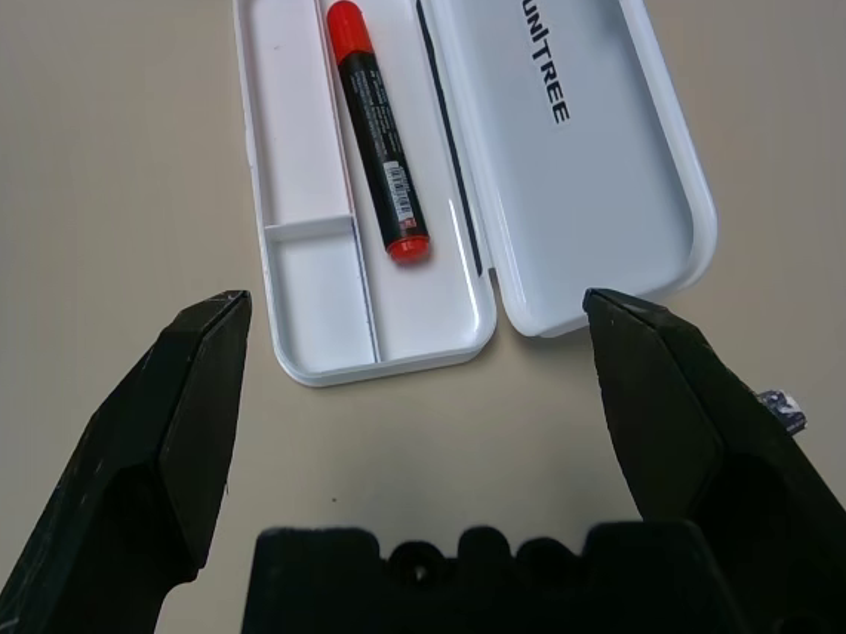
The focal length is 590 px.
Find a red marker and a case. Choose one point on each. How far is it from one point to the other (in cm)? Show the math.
Red marker: pixel (399, 212), depth ~ 22.7 cm
Case: pixel (560, 182), depth ~ 19.6 cm
Offset across the image ~ 5.3 cm
Depth offset = 22.7 - 19.6 = 3.1 cm
Total distance = sqrt(offset across the image**2 + depth offset**2) = sqrt(5.3**2 + 3.1**2) = 6.1 cm
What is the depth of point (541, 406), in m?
0.227
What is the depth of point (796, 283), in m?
0.246
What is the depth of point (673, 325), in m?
0.097
